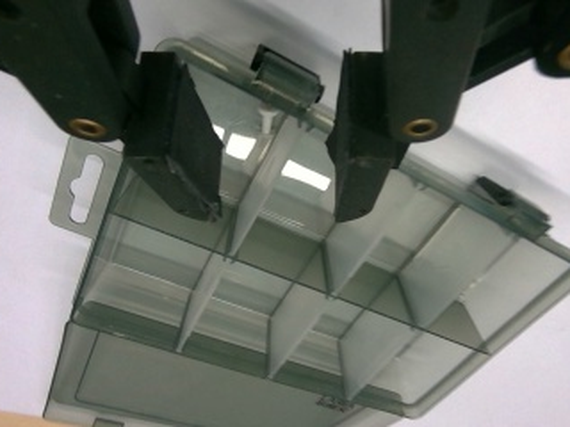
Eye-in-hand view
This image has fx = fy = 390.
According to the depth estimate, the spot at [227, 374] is 25.5 cm from the camera.
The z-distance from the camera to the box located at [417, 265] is 19.9 cm.
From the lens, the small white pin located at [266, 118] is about 16.4 cm away.
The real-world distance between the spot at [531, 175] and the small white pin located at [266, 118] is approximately 13.2 cm.
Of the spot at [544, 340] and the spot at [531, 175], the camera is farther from the spot at [544, 340].
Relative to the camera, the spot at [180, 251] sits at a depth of 20.4 cm.
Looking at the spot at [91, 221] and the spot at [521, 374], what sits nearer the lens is the spot at [91, 221].
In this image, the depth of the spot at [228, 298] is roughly 22.2 cm.
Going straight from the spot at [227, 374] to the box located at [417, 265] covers 14.4 cm.
